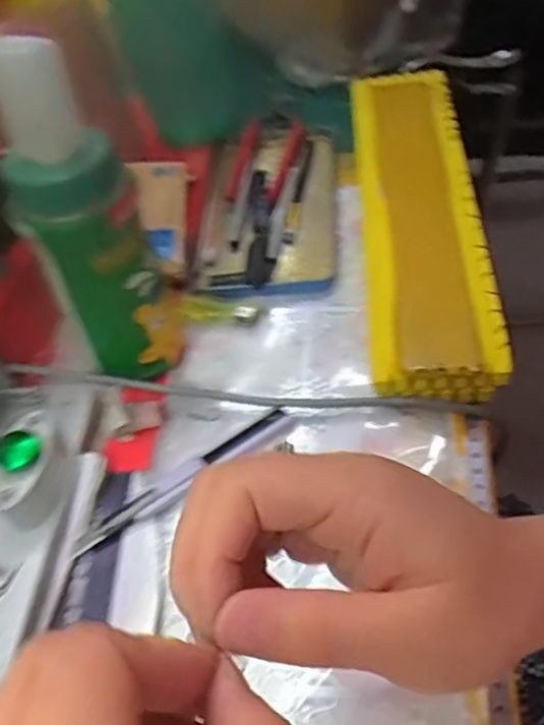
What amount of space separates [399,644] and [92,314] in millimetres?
269

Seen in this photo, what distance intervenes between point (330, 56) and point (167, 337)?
322 millimetres

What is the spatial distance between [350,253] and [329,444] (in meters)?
0.155

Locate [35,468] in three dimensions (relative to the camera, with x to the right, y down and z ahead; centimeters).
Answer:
(-12.0, 5.4, 35.1)

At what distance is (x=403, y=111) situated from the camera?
516mm

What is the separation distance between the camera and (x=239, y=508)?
182 millimetres

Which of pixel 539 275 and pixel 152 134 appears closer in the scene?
pixel 152 134

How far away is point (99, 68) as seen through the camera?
1.785ft

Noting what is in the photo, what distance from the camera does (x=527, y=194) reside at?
1380 mm

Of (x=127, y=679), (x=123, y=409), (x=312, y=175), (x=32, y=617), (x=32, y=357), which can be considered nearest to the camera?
(x=127, y=679)

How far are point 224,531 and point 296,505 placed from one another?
2.1cm

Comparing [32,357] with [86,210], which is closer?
[86,210]

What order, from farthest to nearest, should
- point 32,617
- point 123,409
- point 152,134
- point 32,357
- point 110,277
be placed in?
point 152,134 > point 32,357 > point 123,409 > point 110,277 > point 32,617

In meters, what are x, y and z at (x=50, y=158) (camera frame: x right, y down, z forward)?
(-0.109, -0.101, 0.338)

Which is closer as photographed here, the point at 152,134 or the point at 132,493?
the point at 132,493

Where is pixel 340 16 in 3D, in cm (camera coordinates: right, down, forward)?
(5.8, -29.3, 56.4)

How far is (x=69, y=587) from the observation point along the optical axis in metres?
0.348

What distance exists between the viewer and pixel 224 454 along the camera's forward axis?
38.8cm

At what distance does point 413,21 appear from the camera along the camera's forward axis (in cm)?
56.8

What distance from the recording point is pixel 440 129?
49.8 centimetres

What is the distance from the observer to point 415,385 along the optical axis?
375mm

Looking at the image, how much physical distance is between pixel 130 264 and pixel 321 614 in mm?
247

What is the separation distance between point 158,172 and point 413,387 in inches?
11.45
